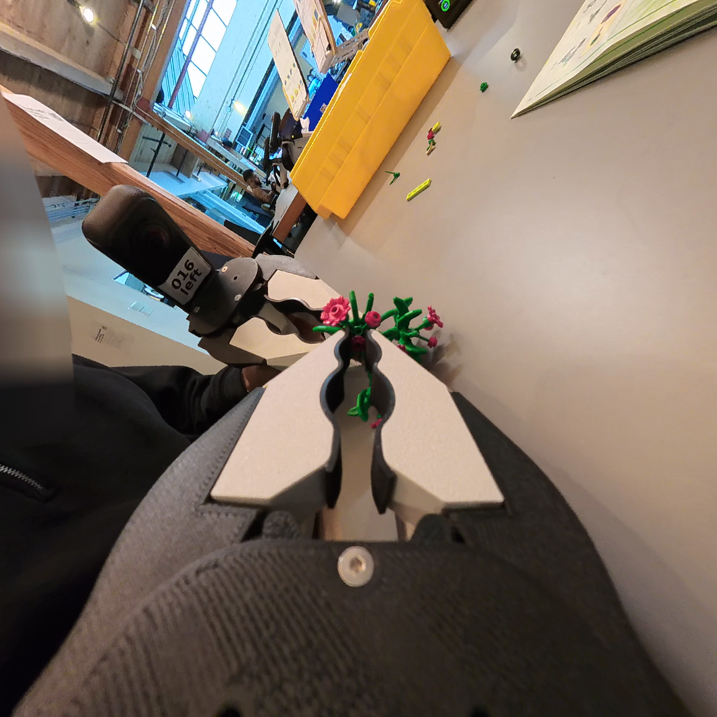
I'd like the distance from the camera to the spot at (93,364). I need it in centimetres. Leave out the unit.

37.9

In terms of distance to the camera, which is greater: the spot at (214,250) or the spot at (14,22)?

spot at (14,22)

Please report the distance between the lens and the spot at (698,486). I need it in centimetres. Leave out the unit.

8.1

